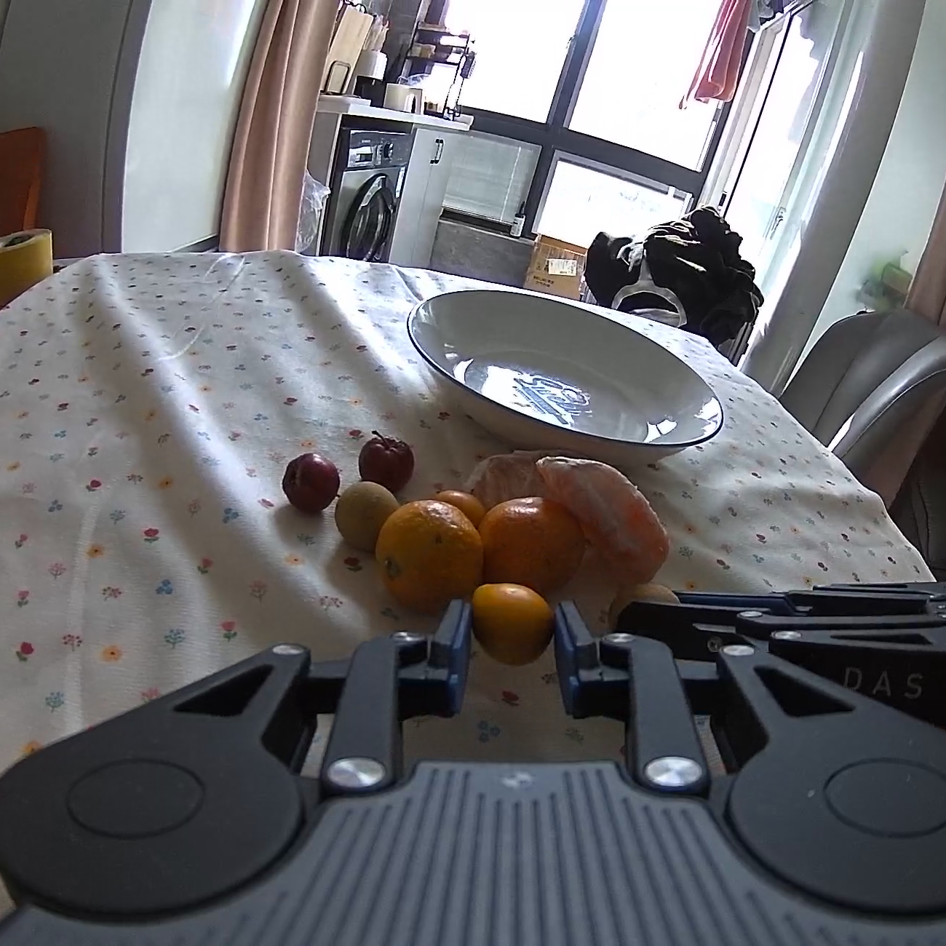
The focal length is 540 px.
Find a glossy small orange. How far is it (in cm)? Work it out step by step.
Position in the image: (511, 622)
Edges: (512, 583), (512, 665)
Apparent size = 665 - 583 = 82 px
Actual size ~ 2.2 cm
Depth = focal length * actual size / apparent size = 540 * 2.2 / 82 = 14.5 cm
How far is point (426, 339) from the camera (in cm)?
31.4
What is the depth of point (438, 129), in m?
2.007
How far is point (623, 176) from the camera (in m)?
2.429
